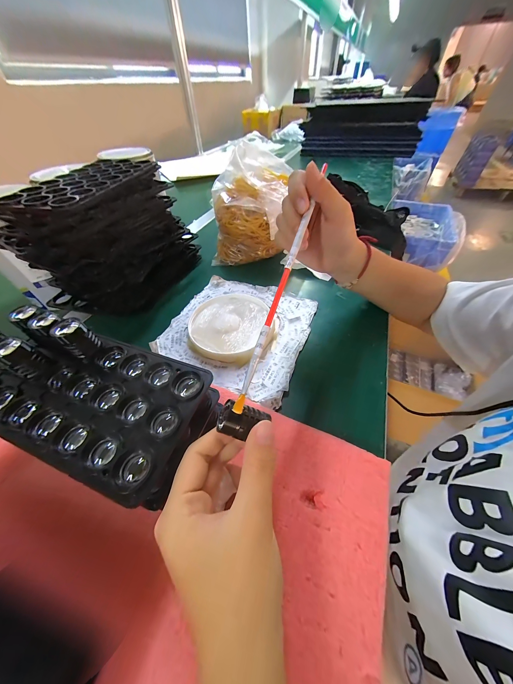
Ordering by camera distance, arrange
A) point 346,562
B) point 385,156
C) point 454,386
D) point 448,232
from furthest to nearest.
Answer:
1. point 448,232
2. point 385,156
3. point 454,386
4. point 346,562

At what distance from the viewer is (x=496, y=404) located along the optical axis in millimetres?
251

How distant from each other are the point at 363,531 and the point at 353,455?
5.4 centimetres

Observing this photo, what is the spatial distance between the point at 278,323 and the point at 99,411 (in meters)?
0.238

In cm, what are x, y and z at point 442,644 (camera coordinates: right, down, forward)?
(14.9, 24.3, 17.5)

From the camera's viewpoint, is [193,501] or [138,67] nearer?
[193,501]

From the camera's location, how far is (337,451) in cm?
20.6

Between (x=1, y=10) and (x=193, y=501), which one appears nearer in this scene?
(x=193, y=501)

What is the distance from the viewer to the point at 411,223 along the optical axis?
1306 millimetres

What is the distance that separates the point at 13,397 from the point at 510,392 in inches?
18.80

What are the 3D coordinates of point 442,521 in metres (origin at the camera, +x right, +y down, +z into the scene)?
(0.178, 0.172, 0.208)

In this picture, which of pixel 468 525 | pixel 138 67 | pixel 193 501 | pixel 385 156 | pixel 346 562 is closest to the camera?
pixel 193 501

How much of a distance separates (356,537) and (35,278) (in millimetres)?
502

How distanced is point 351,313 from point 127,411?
1.042 feet

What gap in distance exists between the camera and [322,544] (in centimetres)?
16.5

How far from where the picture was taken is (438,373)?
0.799 m

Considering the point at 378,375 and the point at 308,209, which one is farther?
the point at 378,375

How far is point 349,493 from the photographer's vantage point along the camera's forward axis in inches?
7.33

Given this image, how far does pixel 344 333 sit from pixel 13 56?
2565mm

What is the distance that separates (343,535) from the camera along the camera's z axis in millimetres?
168

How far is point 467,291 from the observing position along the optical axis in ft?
0.962

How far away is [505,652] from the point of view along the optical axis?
128 mm

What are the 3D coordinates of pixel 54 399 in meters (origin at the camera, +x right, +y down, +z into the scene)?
(-0.162, 0.046, 0.174)
